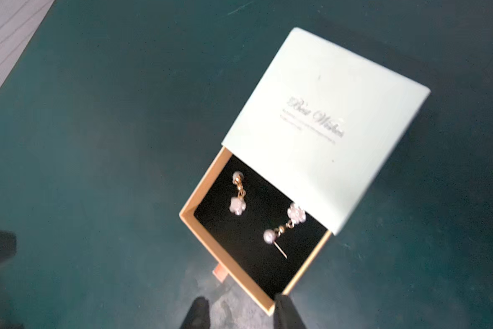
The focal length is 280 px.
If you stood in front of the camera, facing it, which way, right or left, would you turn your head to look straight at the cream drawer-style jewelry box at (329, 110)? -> left
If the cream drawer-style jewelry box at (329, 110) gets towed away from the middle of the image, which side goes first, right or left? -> right
